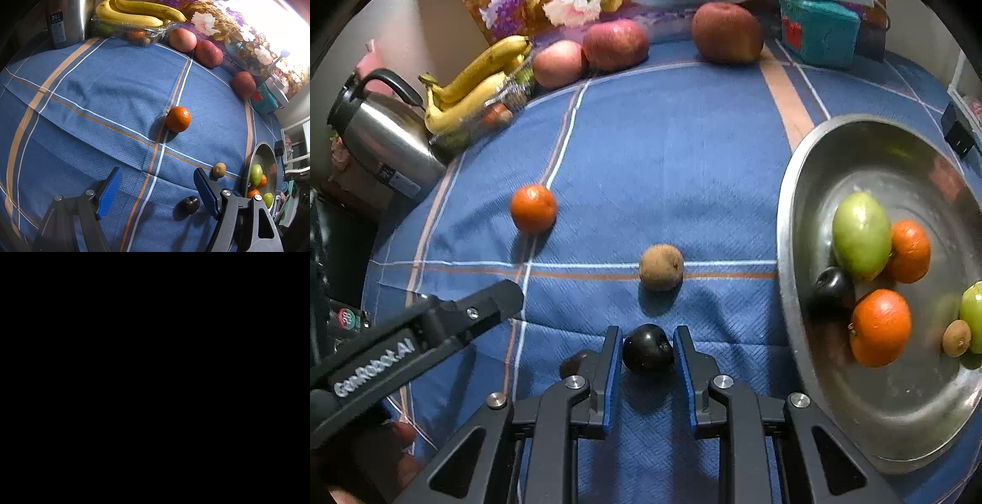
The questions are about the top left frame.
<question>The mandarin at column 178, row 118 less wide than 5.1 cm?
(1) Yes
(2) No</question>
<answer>(1)</answer>
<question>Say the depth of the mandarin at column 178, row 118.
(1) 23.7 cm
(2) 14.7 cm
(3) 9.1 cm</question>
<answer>(2)</answer>
